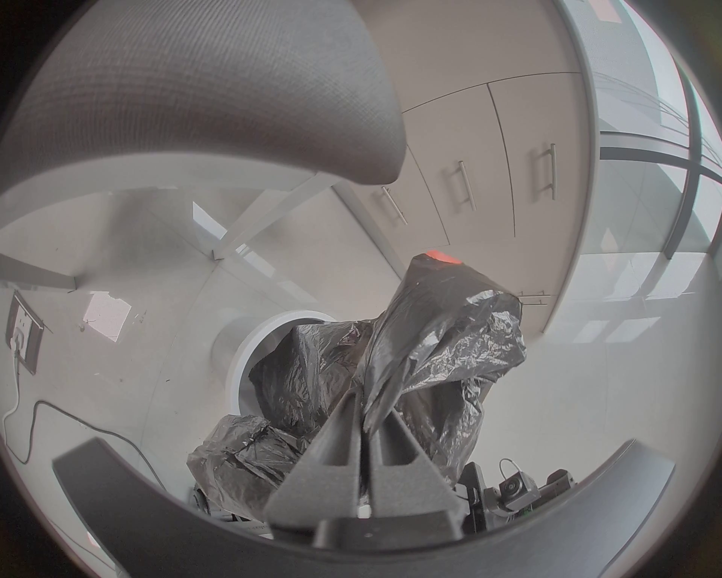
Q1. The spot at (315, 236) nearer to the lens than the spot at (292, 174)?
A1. no

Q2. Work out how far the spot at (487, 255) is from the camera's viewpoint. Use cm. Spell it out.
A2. sixty-two centimetres

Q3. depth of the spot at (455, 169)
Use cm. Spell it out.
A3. forty-two centimetres

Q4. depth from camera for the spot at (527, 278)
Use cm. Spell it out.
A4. sixty-two centimetres

